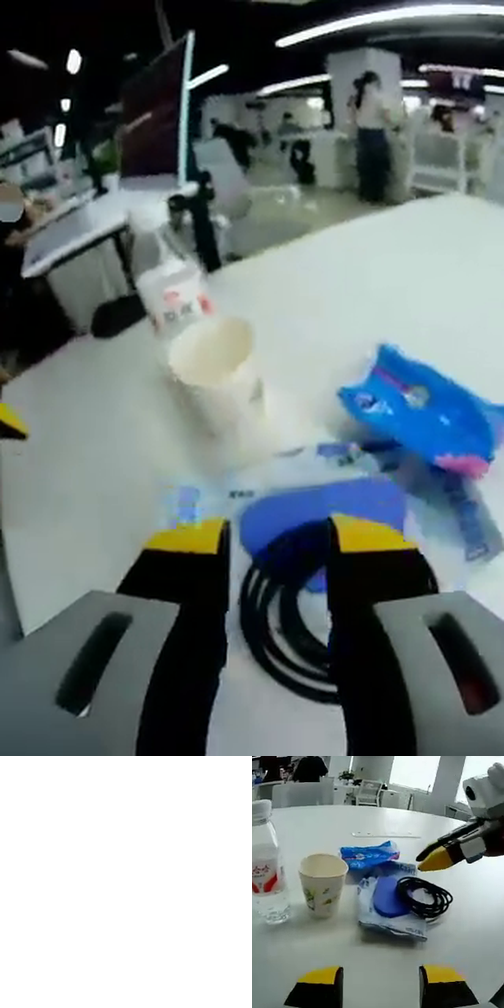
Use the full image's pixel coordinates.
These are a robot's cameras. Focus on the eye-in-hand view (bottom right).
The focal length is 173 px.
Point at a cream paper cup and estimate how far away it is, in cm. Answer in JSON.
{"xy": [322, 883], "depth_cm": 21.6}
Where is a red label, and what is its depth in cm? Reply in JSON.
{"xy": [263, 865], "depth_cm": 16.6}
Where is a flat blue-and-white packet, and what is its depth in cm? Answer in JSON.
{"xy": [393, 928], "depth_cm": 24.2}
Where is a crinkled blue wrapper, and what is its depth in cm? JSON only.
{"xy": [370, 853], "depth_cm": 39.0}
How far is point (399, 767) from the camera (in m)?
3.686
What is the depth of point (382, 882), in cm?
34.8
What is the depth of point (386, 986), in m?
0.191
